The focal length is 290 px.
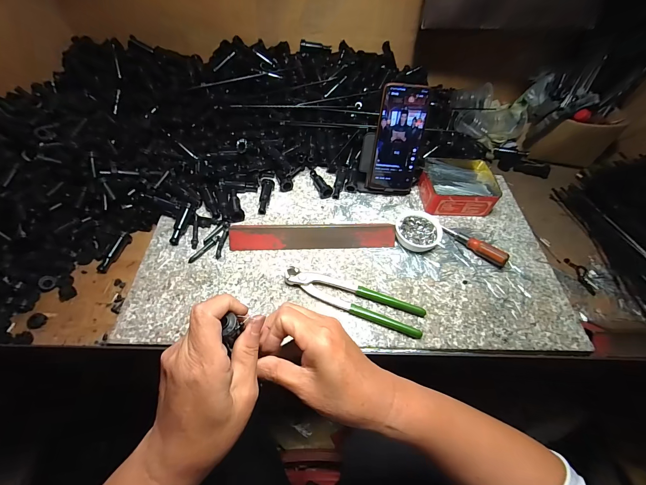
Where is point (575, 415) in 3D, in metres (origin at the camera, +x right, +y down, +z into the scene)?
(0.520, 0.355, 0.594)

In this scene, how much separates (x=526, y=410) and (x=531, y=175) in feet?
1.818

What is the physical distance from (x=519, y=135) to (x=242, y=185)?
62.5 cm

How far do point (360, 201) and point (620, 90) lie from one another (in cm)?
62.6

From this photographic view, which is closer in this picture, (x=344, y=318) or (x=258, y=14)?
(x=344, y=318)

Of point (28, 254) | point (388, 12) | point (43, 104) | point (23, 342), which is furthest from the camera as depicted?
point (388, 12)

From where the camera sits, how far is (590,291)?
1.558ft

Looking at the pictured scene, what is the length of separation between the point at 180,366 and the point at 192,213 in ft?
1.096

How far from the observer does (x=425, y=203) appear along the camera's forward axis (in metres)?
0.523

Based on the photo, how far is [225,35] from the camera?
2.036 ft

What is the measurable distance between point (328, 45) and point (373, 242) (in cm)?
46.1

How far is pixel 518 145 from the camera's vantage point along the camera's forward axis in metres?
0.666

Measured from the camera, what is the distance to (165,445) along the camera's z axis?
0.187 metres

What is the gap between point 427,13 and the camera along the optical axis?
520 millimetres

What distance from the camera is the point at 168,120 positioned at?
56.2 centimetres

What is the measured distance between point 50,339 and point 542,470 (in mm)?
568

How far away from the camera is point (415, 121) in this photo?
0.471 meters

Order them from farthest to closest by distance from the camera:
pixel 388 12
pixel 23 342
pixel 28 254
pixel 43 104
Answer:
pixel 388 12 → pixel 43 104 → pixel 28 254 → pixel 23 342

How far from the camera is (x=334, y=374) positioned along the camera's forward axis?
8.70 inches

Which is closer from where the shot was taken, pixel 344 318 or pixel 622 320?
pixel 344 318

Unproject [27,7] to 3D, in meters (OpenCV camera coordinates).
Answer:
(-0.519, -0.413, 0.506)

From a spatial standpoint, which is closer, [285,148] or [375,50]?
[285,148]

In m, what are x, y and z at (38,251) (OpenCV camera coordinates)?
(-0.415, 0.014, 0.420)
